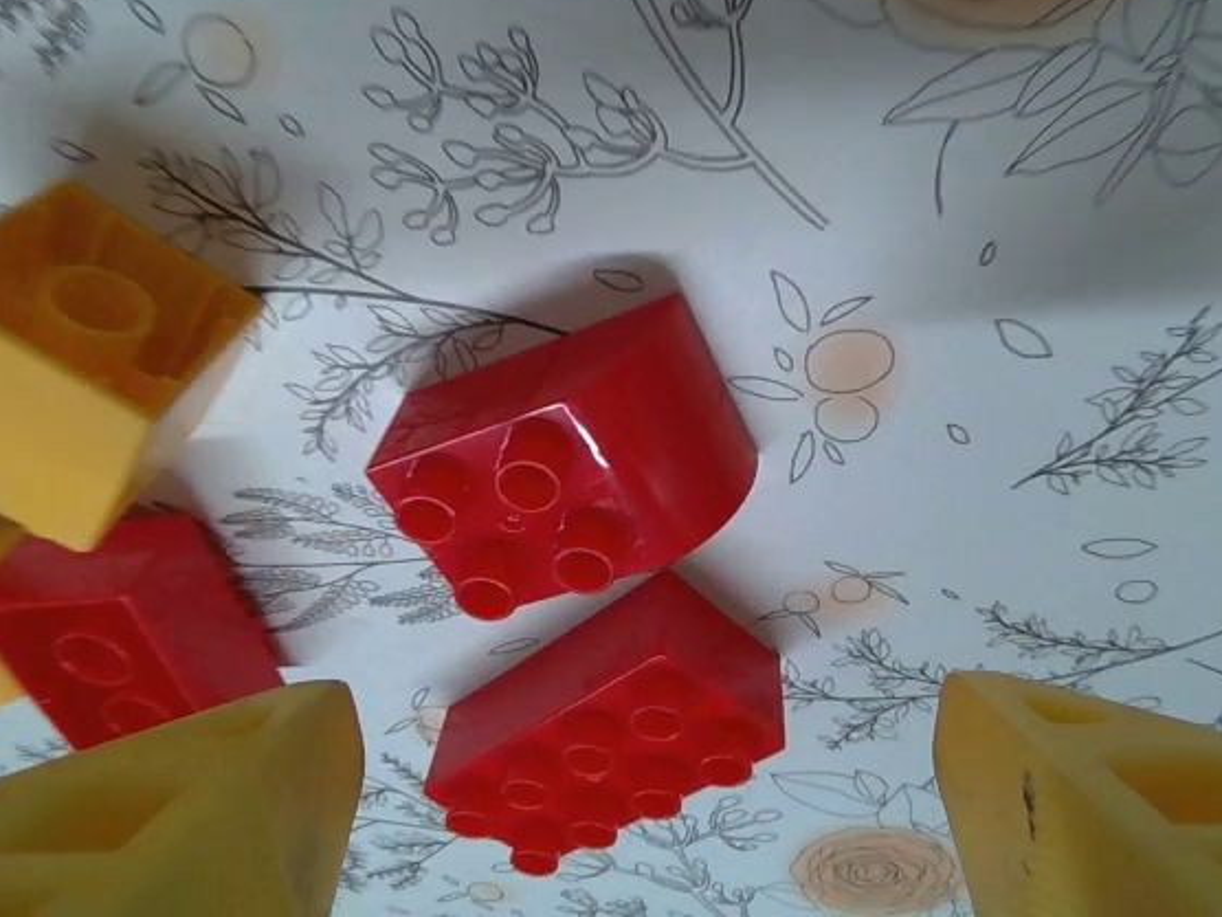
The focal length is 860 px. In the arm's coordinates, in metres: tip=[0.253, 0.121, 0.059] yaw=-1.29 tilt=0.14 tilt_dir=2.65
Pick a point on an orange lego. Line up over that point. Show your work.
Orange lego: pixel (82, 335)
Going straight down, the gripper lands at: (665, 532)
Gap right in the picture ~ -0.071 m
Gap up in the picture ~ 0.033 m
Picture right, in the arm's axes = (cos(yaw), sin(yaw)) = (cos(-1.29), sin(-1.29)) = (0.277, -0.961)
Picture up, in the arm's axes = (-sin(yaw), cos(yaw)) = (0.961, 0.277)
Move = gap right * picture right + gap up * picture up = -0.071 * (0.277, -0.961) + 0.033 * (0.961, 0.277) = (0.012, 0.077) m
Target = tip + move = (0.253, 0.121) + (0.012, 0.077) = (0.265, 0.198) m
Distance to move = sqrt(0.012**2 + 0.077**2) = 0.078 m
Already lined up (within 0.02 m)? 0.078 >= 0.02, so no
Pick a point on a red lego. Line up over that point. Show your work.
Red lego: pixel (574, 465)
Going straight down, the gripper lands at: (665, 532)
Gap right in the picture ~ -0.012 m
Gap up in the picture ~ 0.012 m
Picture right, in the arm's axes = (cos(yaw), sin(yaw)) = (cos(-1.29), sin(-1.29)) = (0.277, -0.961)
Picture up, in the arm's axes = (-sin(yaw), cos(yaw)) = (0.961, 0.277)
Move = gap right * picture right + gap up * picture up = -0.012 * (0.277, -0.961) + 0.012 * (0.961, 0.277) = (0.008, 0.015) m
Target = tip + move = (0.253, 0.121) + (0.008, 0.015) = (0.261, 0.136) m
Distance to move = sqrt(0.008**2 + 0.015**2) = 0.017 m
Already lined up (within 0.02 m)? 0.017 < 0.02, so yes
